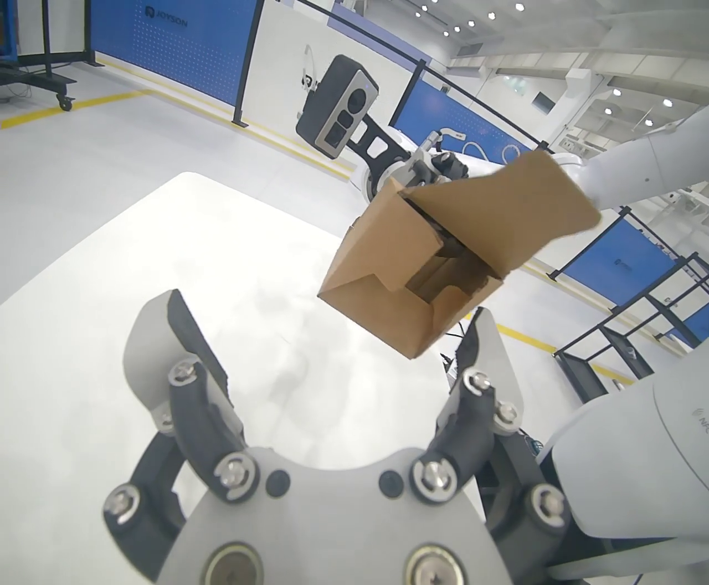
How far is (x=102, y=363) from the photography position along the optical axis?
25.0 centimetres

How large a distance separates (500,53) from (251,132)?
458.7 cm

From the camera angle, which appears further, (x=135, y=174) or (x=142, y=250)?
(x=135, y=174)

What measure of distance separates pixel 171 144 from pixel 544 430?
3.051 meters

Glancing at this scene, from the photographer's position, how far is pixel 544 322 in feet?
7.822

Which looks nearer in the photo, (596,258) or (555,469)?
(555,469)

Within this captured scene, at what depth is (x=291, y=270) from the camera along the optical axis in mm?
480

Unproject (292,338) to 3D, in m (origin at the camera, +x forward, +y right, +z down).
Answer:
(0.377, -0.066, 0.058)

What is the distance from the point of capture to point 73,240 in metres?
1.011

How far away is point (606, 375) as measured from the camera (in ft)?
7.091

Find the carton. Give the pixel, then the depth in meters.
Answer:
(388, 299), 0.166 meters

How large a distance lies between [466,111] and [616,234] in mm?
2410

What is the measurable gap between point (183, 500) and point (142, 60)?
146.23 inches

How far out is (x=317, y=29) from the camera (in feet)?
7.063

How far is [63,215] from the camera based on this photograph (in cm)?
106.4

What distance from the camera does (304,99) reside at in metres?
2.516

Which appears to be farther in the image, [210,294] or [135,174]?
[135,174]

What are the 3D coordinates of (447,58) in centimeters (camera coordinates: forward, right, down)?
(469.0, 203.6, -446.2)
